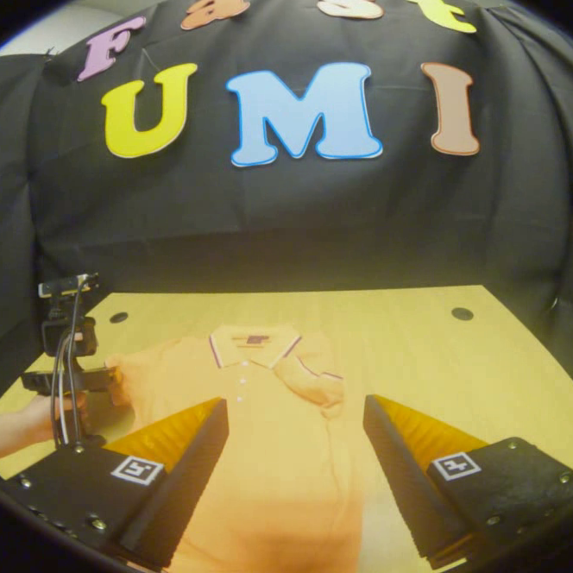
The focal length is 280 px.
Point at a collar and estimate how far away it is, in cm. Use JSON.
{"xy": [244, 343], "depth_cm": 49.5}
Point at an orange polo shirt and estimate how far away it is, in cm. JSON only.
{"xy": [271, 467], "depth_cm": 26.3}
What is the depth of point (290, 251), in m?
0.667
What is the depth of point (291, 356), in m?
0.465
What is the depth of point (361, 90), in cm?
47.4
